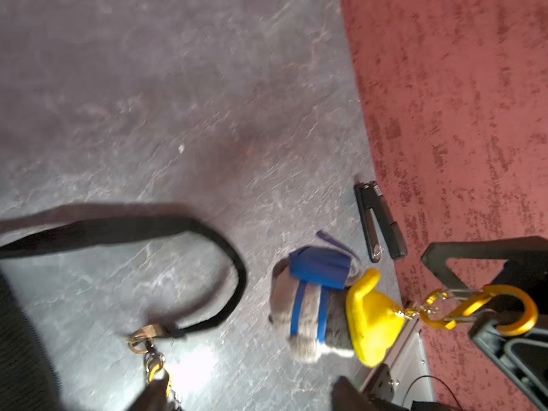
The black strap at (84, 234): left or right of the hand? left
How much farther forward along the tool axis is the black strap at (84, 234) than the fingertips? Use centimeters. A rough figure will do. 14 cm
